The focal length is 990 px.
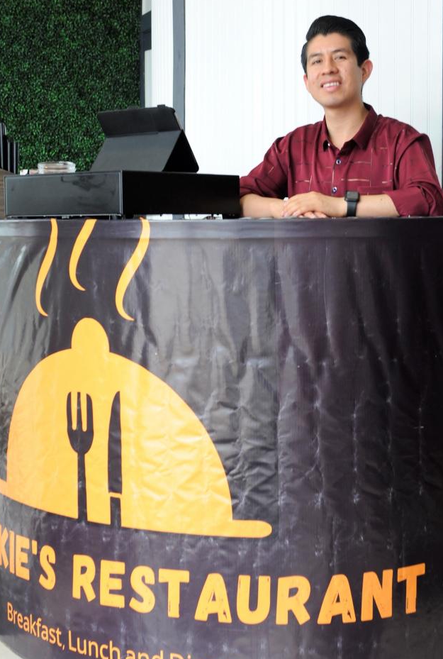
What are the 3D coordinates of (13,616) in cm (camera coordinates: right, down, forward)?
(-49, 68, 241)

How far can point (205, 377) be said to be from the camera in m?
2.04

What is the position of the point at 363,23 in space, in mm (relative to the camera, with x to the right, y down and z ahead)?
(436, -933, 2974)

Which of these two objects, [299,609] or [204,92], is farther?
[204,92]

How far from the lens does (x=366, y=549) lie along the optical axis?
2.08 meters

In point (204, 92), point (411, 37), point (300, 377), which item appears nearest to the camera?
point (300, 377)

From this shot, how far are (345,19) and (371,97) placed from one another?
40cm

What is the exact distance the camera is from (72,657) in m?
2.25

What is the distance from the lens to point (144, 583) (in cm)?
211

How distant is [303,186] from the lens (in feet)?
9.36

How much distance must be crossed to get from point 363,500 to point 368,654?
12.5 inches

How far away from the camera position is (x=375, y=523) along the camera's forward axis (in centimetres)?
208

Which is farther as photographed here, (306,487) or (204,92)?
(204,92)

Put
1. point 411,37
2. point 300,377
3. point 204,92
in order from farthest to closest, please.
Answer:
1. point 204,92
2. point 411,37
3. point 300,377

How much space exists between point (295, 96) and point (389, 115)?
34 centimetres

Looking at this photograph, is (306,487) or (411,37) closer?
(306,487)

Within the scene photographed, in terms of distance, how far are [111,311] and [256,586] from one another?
641mm

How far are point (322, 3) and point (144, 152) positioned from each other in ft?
3.40

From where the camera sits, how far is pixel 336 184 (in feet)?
9.06

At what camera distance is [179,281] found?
2053 mm

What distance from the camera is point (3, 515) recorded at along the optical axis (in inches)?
95.2

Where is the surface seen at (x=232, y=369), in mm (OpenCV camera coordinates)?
(22, 81, 2037)

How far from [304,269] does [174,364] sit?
1.09ft
